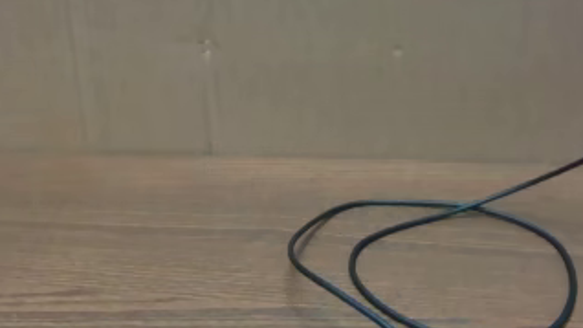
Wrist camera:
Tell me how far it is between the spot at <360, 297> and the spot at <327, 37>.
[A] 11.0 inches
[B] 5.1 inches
[A]
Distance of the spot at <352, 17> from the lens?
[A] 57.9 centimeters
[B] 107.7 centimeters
[A]
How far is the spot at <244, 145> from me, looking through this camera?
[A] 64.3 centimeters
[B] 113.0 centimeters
[A]
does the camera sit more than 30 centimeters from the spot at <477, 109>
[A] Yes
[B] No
[A]
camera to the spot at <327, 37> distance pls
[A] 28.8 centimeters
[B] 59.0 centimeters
[B]
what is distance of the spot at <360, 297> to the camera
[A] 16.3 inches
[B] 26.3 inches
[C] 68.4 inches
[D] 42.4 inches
[A]
